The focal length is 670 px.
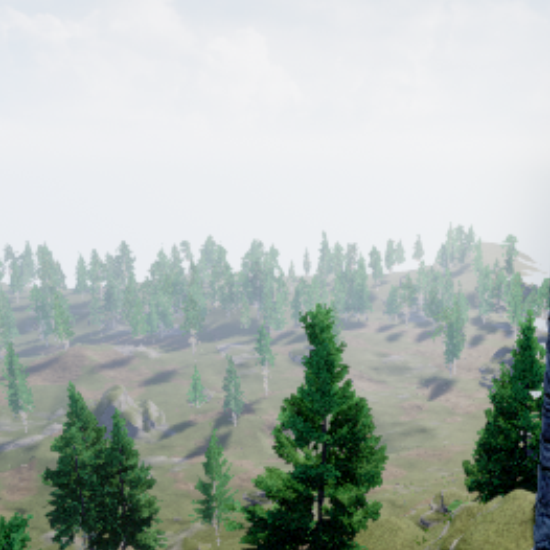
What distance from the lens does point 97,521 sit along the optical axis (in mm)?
42515

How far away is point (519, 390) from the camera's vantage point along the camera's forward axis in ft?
98.5

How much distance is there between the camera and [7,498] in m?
78.5

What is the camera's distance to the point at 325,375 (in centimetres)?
1556

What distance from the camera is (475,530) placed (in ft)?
57.9

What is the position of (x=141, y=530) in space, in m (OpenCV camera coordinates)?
(-8.30, 16.36, 42.36)

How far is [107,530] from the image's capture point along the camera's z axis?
4332 centimetres

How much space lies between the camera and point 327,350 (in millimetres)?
15914

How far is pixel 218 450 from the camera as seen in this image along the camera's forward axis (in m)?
53.6

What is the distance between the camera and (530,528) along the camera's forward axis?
17302 millimetres
